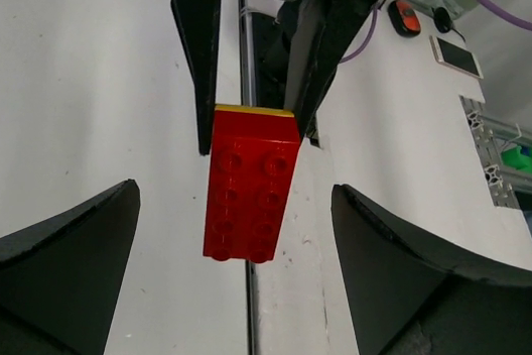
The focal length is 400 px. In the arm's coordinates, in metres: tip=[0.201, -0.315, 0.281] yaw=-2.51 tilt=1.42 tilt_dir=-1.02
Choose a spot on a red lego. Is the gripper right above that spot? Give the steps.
Red lego: pixel (256, 140)
Going straight down, the gripper lands at: (233, 190)
Gap right in the picture ≈ 0.000 m
Gap up in the picture ≈ 0.011 m
Picture right, in the arm's axes = (cos(yaw), sin(yaw)) = (cos(-2.51), sin(-2.51)) = (-0.807, -0.590)
Picture up, in the arm's axes = (-sin(yaw), cos(yaw)) = (0.590, -0.807)
Move = gap right · picture right + gap up · picture up = 0.000 · (-0.807, -0.590) + 0.011 · (0.590, -0.807) = (0.006, -0.009) m
Goal = tip + move = (0.201, -0.315) + (0.006, -0.009) = (0.207, -0.324) m
Distance to move = √(0.006² + (-0.009)²) = 0.011 m
Lined up (within 0.02 m)? 0.011 < 0.02, so yes
